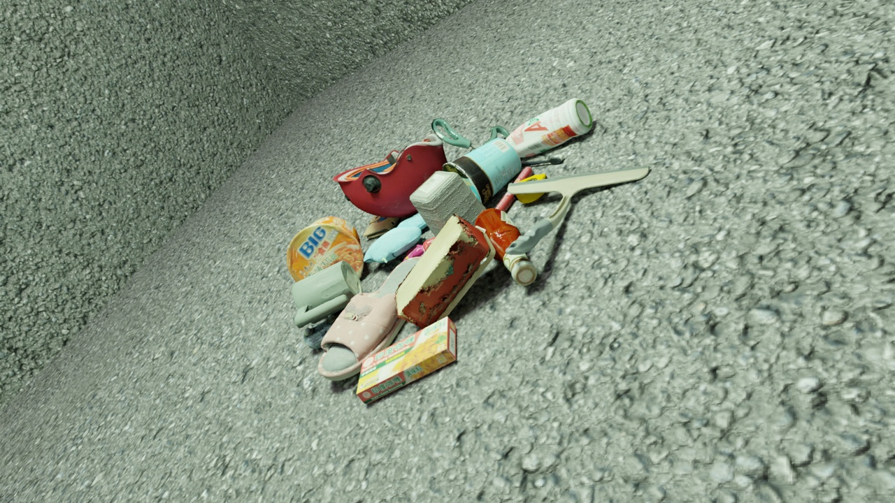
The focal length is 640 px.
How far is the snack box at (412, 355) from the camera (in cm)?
92.5
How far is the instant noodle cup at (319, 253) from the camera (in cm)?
130.5
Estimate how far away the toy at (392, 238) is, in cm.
125.4
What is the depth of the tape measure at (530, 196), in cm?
110.5
